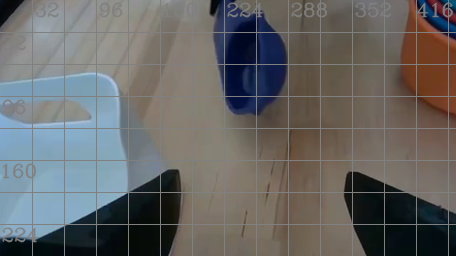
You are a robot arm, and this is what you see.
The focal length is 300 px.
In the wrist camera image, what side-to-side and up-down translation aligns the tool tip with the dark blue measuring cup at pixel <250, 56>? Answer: 7mm to the left, 41mm up
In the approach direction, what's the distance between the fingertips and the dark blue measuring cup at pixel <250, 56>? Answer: 71mm
